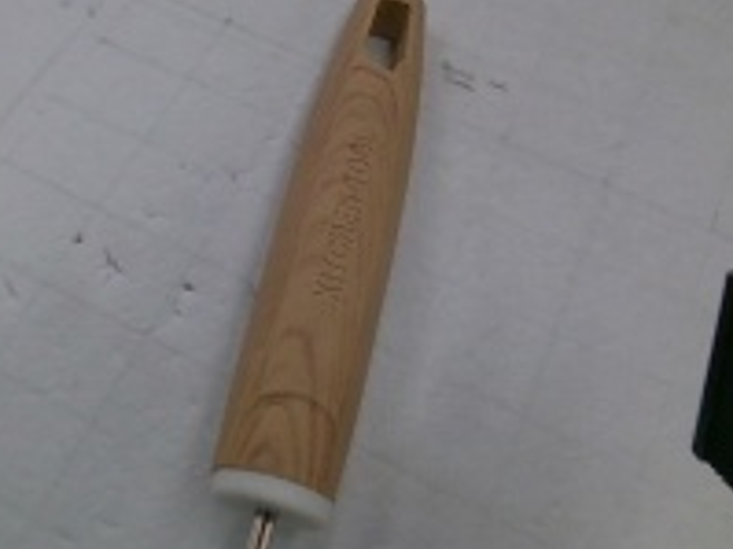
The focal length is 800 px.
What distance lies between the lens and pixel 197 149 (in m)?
0.174

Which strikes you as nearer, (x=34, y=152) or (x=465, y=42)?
(x=34, y=152)

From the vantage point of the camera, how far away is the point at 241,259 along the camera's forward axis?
0.538 ft

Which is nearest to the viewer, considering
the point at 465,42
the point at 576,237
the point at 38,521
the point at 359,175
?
the point at 38,521

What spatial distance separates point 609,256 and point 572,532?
60mm

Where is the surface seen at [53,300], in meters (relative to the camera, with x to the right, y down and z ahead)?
(-0.062, 0.005, 0.152)

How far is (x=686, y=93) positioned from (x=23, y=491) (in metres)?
0.175

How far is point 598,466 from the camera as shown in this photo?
0.522 ft

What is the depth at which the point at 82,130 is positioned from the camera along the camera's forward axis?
6.72 inches

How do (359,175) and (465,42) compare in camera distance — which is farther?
(465,42)

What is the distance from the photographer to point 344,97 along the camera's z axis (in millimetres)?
168

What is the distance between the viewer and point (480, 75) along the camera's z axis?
7.77 inches

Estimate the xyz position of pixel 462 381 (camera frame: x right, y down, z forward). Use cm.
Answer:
(1.8, 2.1, 16.2)

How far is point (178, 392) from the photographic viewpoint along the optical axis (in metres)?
0.149

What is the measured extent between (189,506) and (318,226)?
0.056 meters

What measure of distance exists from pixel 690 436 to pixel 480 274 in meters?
0.050

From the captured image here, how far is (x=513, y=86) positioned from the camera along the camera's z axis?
0.198m

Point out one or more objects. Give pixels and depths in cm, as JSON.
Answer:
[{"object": "light wooden handle", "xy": [337, 259], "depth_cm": 14.9}]
